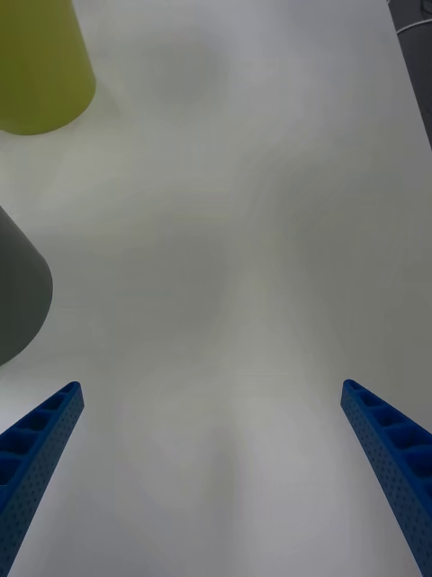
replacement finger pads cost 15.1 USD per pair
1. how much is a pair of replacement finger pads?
A pair costs 15.1 USD.
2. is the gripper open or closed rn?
Open, nothing between the fingers
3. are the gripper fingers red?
No, the gripper fingers are blue.
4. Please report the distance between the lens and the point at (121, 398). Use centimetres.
Approx. 34 centimetres
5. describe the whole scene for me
A wrist or gripper camera looks at a mostly bare, pale, slightly shiny surface. A yellow-green rounded object and a dark gray one are cut off at the left edge, and two blue gripper fingers show in the lower corners. A dark area with a thin light cable is visible at the top right.
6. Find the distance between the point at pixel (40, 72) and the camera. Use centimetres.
Approx. 39 centimetres
